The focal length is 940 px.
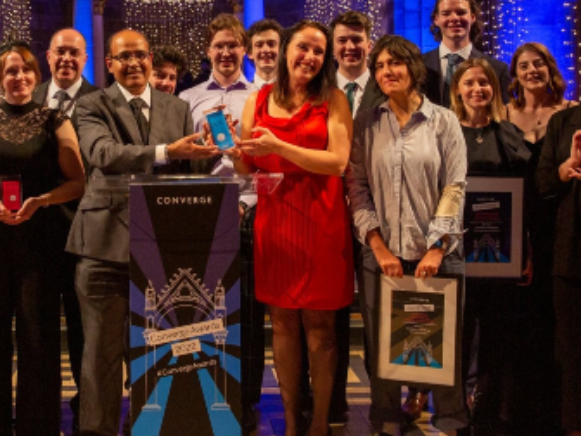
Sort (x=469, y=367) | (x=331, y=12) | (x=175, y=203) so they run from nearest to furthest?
(x=175, y=203) → (x=469, y=367) → (x=331, y=12)

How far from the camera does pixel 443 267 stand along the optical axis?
395 centimetres

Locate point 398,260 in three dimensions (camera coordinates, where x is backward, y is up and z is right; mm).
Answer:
(-3891, -172, 441)

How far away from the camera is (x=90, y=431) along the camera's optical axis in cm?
399

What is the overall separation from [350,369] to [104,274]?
8.10ft

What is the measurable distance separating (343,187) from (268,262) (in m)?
0.45

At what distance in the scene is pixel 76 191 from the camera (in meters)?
4.02

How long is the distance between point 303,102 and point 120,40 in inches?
33.0

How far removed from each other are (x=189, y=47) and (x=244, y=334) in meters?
15.0

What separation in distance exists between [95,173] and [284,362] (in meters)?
1.13

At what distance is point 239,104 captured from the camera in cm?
504

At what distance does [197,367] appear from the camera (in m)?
3.59

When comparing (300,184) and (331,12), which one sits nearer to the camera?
(300,184)

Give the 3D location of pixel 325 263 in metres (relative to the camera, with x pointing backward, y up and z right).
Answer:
(-3.90, -0.19, 0.14)

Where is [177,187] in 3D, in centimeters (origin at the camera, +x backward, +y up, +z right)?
(-348, 11, -42)

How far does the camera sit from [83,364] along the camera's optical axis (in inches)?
156

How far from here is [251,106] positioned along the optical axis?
401cm

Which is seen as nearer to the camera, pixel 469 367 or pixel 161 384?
pixel 161 384

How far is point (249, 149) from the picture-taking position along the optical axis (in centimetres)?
363

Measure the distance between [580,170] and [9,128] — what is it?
242cm

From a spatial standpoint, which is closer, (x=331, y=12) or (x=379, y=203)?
(x=379, y=203)

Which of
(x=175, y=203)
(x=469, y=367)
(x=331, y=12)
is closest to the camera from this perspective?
(x=175, y=203)

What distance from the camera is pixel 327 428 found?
13.5 ft
